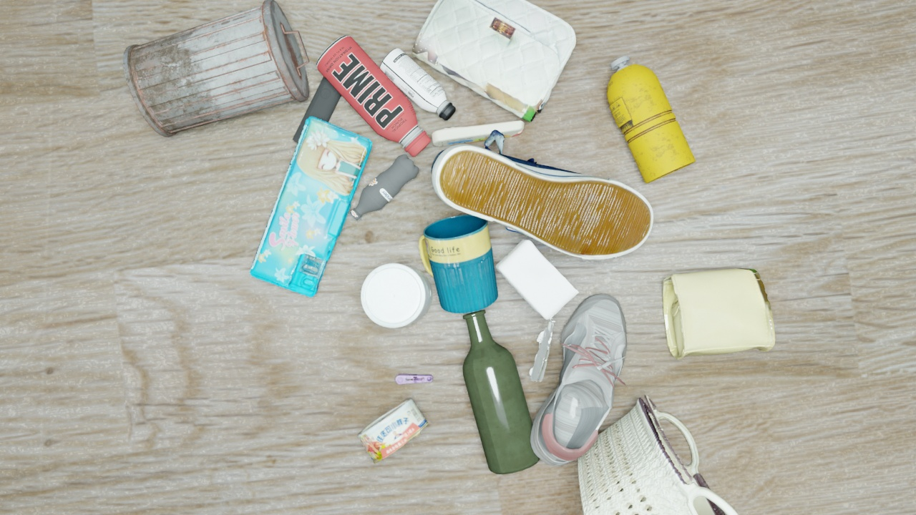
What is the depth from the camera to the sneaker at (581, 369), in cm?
82.1
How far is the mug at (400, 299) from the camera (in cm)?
84.9
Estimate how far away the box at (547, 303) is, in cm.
84.3
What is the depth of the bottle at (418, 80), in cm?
89.2
